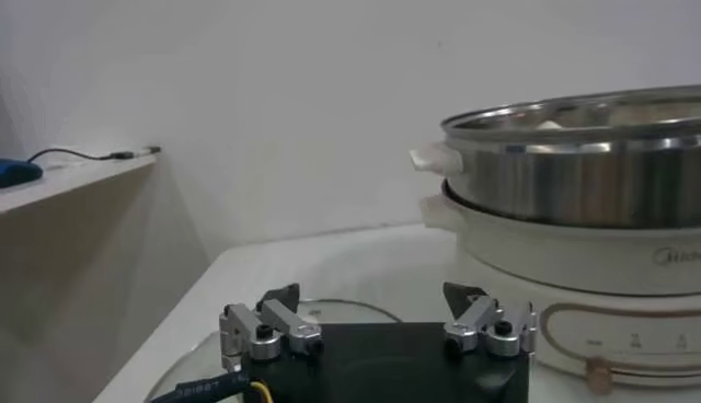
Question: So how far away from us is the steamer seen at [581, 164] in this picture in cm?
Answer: 24.8

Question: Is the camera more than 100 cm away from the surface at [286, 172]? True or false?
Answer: False

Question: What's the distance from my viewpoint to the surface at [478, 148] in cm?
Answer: 31.0

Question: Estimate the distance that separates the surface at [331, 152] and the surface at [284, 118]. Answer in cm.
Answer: 10.8

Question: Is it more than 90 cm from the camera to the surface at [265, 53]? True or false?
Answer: False

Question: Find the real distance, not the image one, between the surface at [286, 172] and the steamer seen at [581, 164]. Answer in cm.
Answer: 53.8

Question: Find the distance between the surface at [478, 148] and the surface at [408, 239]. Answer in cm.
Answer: 36.4

